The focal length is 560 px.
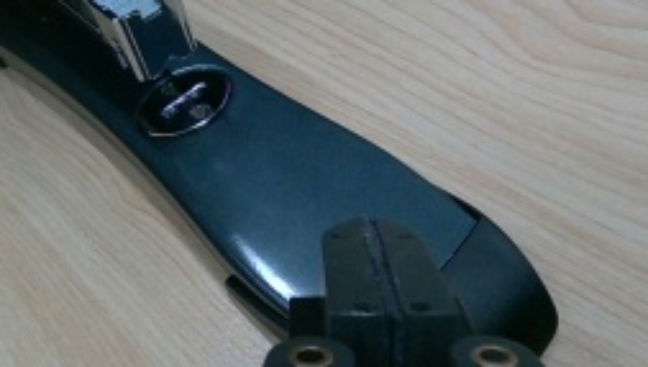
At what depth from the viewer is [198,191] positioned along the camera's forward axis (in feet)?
0.45

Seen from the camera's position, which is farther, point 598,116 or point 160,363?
point 598,116

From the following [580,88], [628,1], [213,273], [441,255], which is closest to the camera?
[441,255]

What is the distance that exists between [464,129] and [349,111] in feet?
0.11

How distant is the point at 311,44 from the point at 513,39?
65 mm

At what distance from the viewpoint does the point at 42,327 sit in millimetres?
134

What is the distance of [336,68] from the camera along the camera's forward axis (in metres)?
0.18

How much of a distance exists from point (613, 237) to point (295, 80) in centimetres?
10.2

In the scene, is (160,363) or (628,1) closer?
(160,363)

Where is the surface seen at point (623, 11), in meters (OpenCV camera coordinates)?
(0.096, -0.055, 0.183)

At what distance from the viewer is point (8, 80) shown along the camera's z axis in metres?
0.20

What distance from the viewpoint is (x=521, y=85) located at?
0.550 ft

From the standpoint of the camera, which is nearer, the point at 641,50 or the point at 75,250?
the point at 75,250

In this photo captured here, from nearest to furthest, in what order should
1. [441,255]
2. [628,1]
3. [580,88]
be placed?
1. [441,255]
2. [580,88]
3. [628,1]

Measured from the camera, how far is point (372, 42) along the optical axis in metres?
0.19

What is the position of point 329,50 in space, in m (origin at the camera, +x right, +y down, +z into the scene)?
(0.002, -0.043, 0.187)

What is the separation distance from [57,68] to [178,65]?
0.04 metres

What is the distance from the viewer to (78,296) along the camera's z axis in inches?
5.43

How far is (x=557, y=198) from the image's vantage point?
141mm

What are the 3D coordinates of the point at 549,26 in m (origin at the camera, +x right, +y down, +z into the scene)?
(0.072, -0.049, 0.182)

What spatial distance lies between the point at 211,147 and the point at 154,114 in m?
0.02

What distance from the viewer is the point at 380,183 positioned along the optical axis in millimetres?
132

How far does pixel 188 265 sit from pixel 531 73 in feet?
0.38
